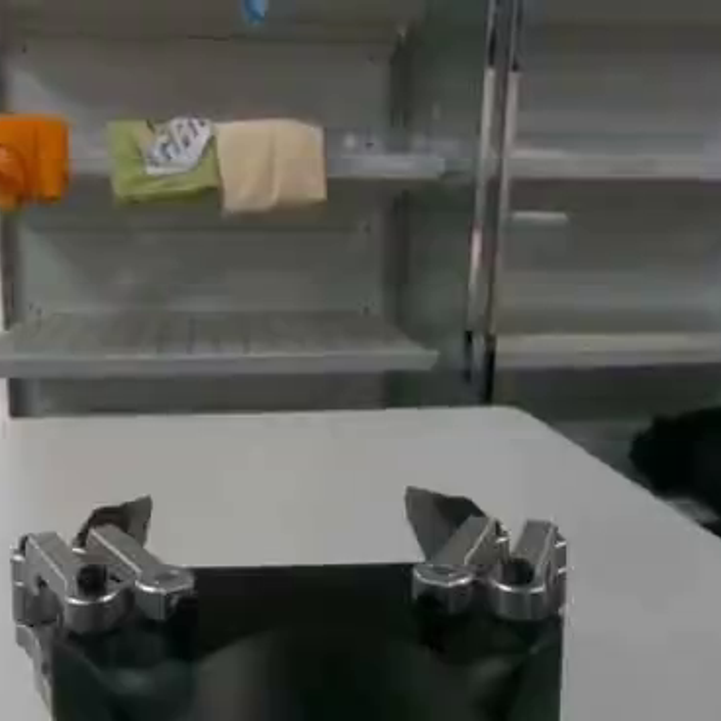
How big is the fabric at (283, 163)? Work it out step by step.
True size: about 18.7 cm
Edges: (221, 168), (324, 161)
Size in the image = sqrt((324 - 221)^2 + (168 - 161)^2) = 103 px
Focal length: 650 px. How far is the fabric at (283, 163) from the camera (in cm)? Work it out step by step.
Depth = focal length * true size / size in the image = 650 * 18.7 / 103 = 118.0 cm
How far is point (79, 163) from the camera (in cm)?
115.7
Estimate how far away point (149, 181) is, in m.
1.142
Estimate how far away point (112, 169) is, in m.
1.140
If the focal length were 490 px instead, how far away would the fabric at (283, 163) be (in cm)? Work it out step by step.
Depth = focal length * true size / size in the image = 490 * 18.7 / 103 = 89.0 cm
